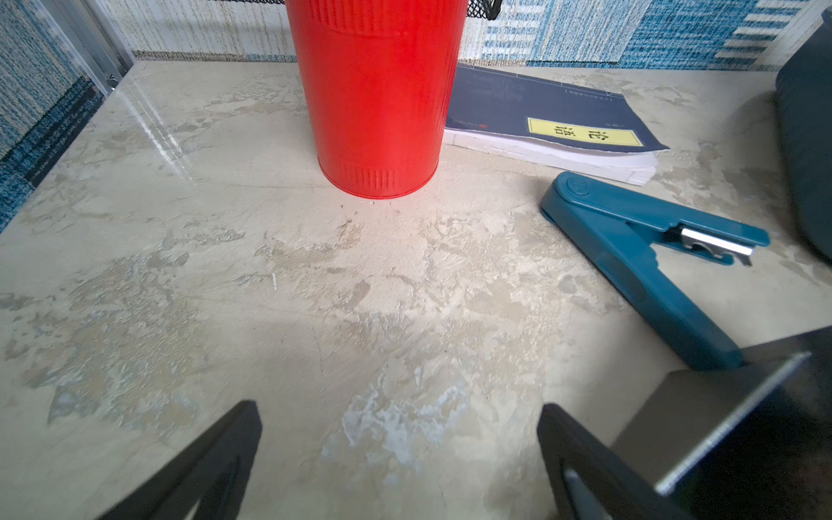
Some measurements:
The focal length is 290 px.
**Sideways and up-down adjustment to point the claw at the teal stapler at (x=640, y=253)?
[A] right 6 in and up 0 in
[B] left 6 in and up 0 in**
[A]

**How far am I from the navy book at (x=541, y=118), measured at the fingertips?
[A] 10 in
[B] 5 in
[C] 21 in
[D] 3 in**
[A]

**How much does the wrist need to advance for the fingertips to be even with the teal stapler at (x=640, y=253)?
[A] 2 in
[B] 1 in
[C] 3 in
[D] 4 in**
[D]

**What movement along the gripper's own three axes takes its tips to the red pen cup at (x=379, y=89)?
[A] left 1 in, up 4 in and forward 5 in
[B] left 1 in, down 4 in and forward 5 in**
[A]

